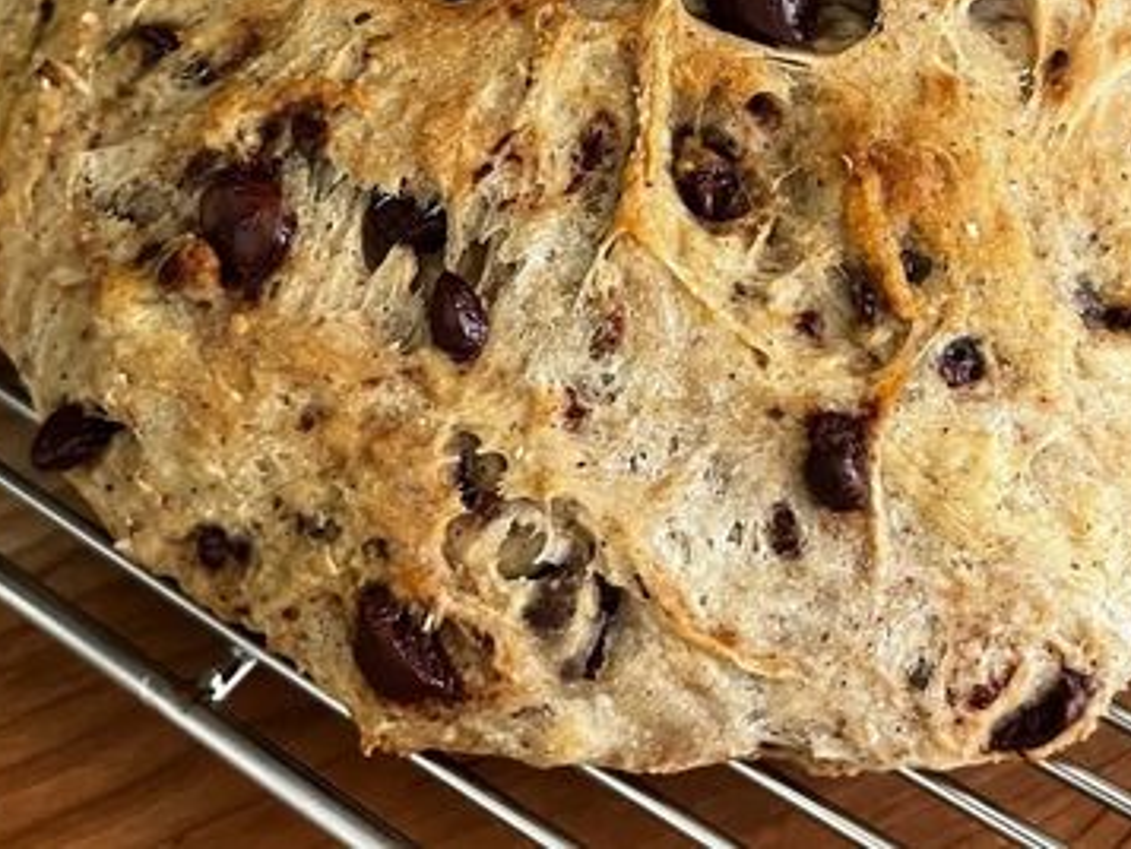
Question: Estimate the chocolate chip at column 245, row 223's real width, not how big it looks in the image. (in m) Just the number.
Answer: 0.013

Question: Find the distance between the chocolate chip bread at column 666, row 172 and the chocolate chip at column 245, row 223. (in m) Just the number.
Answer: 0.062

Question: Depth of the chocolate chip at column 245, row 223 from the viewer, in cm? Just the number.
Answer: 54.9

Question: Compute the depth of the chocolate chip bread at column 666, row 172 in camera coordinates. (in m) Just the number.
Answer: 0.542

